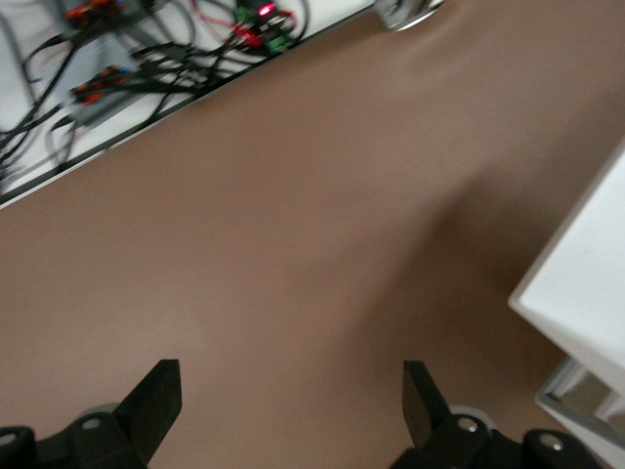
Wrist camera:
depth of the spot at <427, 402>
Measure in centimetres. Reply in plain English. The distance from the camera to the spot at <427, 402> is 11.8 centimetres.
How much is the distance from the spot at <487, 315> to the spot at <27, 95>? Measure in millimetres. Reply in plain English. Taking depth into account, the spot at <487, 315> and the spot at <27, 95> are 607 millimetres apart.
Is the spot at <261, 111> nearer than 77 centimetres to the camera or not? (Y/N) Y
